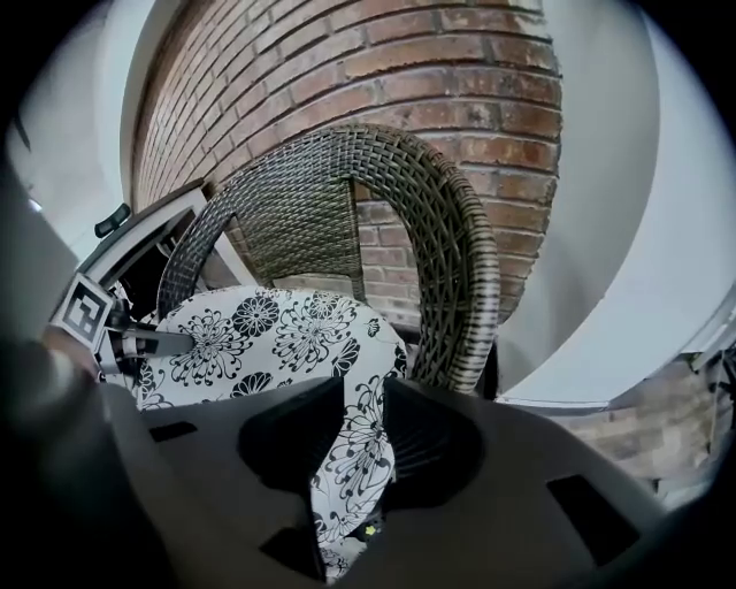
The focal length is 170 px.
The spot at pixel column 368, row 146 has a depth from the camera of 18.1 cm.
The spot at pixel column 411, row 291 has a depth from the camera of 49.2 cm.
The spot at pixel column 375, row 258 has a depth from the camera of 45.6 cm.
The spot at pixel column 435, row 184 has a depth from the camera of 11.8 cm.
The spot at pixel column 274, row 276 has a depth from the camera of 38.0 cm.
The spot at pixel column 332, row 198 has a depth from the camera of 26.2 cm.
